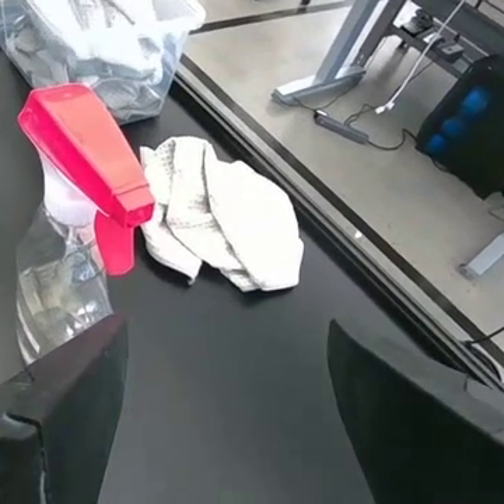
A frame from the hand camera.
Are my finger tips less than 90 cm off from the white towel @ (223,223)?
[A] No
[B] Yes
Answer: [B] Yes
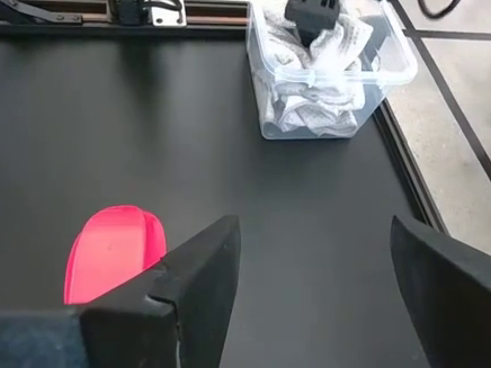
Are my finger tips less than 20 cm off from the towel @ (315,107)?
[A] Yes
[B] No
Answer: [B] No
